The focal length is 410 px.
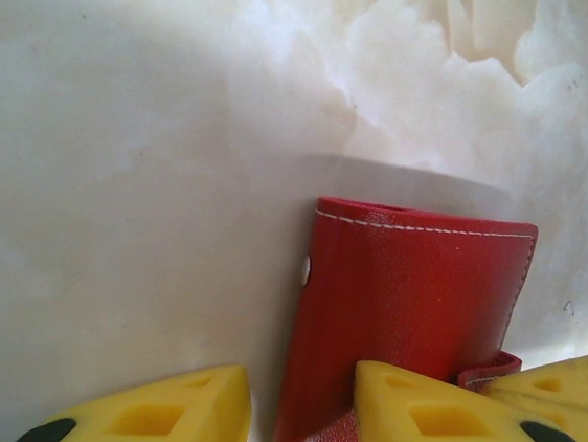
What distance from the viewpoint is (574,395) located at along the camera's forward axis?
93 millimetres

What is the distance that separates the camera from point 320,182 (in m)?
0.091

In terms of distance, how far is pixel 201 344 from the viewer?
0.084m

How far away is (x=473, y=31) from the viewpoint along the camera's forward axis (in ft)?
0.348

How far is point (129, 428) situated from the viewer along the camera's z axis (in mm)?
68

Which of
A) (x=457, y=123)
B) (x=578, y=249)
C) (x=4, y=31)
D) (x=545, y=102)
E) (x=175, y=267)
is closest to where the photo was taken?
(x=4, y=31)

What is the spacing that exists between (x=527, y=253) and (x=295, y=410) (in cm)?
7.8

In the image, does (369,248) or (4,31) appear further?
(369,248)

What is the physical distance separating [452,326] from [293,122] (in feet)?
0.210

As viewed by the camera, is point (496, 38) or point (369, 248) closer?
point (369, 248)

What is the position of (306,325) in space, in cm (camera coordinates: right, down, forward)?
(0.3, 2.2, 8.8)

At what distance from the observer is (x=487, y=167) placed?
121mm

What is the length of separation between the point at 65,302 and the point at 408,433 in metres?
0.059

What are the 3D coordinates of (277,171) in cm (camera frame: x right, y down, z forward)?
(-0.3, -1.0, 8.5)

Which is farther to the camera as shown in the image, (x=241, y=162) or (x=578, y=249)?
(x=578, y=249)

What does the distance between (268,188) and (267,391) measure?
0.048 metres

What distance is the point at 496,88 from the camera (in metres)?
0.116

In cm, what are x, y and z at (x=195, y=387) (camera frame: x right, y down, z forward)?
(-1.8, 3.1, 7.6)

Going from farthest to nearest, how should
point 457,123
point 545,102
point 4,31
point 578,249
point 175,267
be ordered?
point 578,249 → point 545,102 → point 457,123 → point 175,267 → point 4,31

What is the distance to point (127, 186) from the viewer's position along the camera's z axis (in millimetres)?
70

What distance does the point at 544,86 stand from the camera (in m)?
0.128

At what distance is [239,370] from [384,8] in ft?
0.275

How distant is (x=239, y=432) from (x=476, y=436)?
0.167 feet
